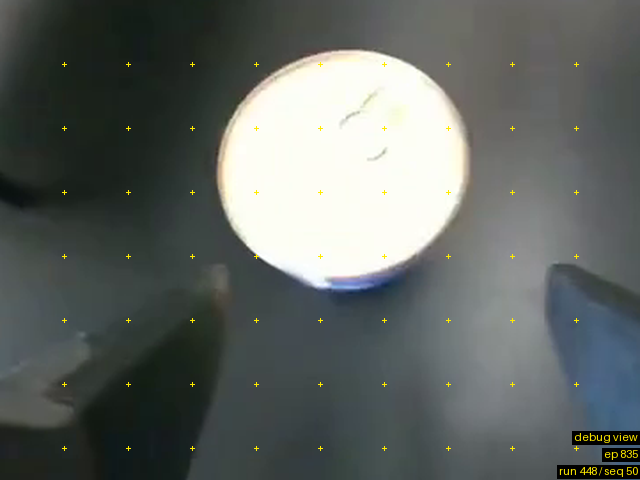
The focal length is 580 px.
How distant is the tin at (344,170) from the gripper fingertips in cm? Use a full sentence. The straight-line distance between the gripper tips and the tin at (344,170) is 9.5 cm.
